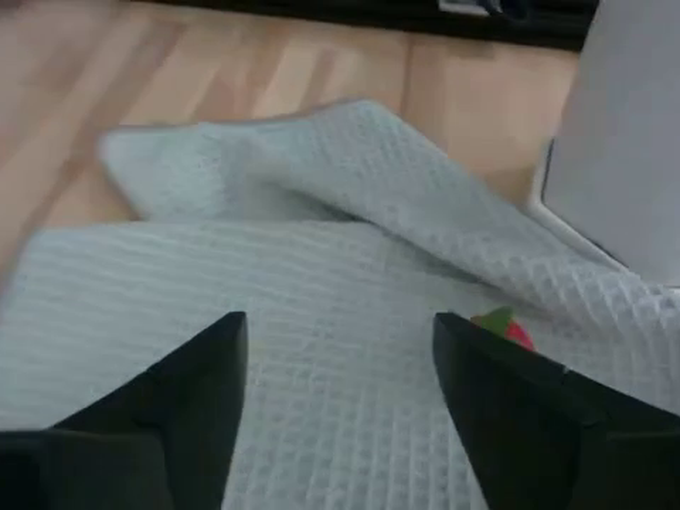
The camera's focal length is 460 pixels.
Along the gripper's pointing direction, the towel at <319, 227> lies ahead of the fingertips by 4.8 in.
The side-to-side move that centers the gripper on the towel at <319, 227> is 0.2 in to the left.
